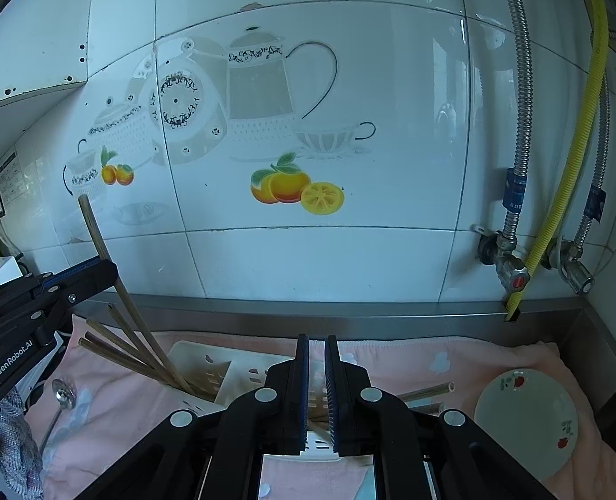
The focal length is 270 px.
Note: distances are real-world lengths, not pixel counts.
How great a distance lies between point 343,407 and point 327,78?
0.858ft

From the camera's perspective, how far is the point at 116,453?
0.24m

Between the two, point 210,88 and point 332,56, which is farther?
point 210,88

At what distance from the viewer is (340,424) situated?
0.223 ft

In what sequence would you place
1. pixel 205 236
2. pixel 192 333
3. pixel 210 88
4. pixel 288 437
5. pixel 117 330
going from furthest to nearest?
pixel 117 330 → pixel 192 333 → pixel 205 236 → pixel 210 88 → pixel 288 437

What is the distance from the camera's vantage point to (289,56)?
21.4 centimetres

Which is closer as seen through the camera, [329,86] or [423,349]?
[329,86]

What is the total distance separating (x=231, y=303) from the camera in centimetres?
36.9

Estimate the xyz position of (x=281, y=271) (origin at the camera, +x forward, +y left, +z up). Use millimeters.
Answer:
(340, 33, -27)

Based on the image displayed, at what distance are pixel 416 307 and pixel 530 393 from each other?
0.25 meters

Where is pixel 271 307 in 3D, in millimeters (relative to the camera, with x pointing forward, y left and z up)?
(357, 49, -77)

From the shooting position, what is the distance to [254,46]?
0.21 metres

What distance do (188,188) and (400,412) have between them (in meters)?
0.31

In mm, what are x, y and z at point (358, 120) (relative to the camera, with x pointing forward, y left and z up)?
(241, -48, 127)

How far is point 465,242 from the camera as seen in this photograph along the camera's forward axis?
0.947ft

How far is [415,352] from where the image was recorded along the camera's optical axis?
13.24 inches

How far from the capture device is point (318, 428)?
211 mm

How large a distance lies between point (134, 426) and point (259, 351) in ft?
0.80

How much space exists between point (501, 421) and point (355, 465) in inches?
8.50

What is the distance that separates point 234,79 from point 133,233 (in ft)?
0.83

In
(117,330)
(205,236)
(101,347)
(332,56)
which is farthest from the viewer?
(117,330)

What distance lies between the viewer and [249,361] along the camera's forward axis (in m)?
0.26

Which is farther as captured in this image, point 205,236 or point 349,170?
point 205,236
